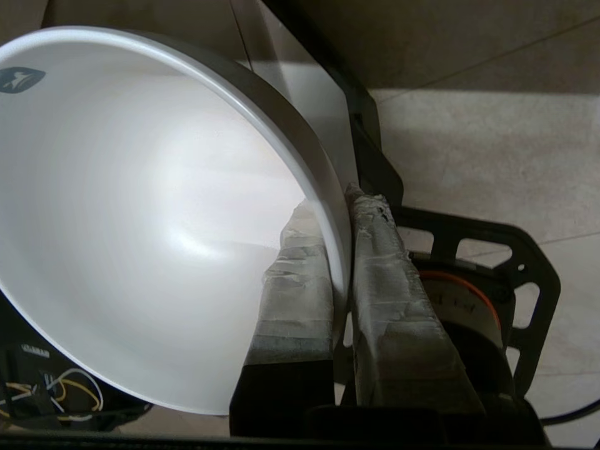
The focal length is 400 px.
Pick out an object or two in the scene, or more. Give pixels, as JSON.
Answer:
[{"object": "white bowl", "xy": [122, 219]}]

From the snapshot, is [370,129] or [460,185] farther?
[460,185]

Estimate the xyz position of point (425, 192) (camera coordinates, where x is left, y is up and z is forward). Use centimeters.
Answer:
(-22.3, 5.7, 71.1)

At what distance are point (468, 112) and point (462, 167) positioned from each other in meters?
0.094

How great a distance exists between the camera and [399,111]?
0.653 metres

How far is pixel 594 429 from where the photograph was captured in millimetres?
891

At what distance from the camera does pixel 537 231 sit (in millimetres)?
686

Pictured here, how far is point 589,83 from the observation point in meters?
0.549

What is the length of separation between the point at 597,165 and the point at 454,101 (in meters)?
0.236

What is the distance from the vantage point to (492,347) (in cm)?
19.9

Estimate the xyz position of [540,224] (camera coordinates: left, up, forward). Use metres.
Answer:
(-0.410, 0.000, 0.674)

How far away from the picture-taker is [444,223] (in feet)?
0.892

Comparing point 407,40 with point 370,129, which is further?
point 407,40

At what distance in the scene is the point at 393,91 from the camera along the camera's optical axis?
0.640 m

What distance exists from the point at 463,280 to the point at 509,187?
48.8cm

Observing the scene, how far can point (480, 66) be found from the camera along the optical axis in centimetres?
58.2

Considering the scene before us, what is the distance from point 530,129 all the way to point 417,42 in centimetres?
21.7

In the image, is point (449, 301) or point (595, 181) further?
point (595, 181)
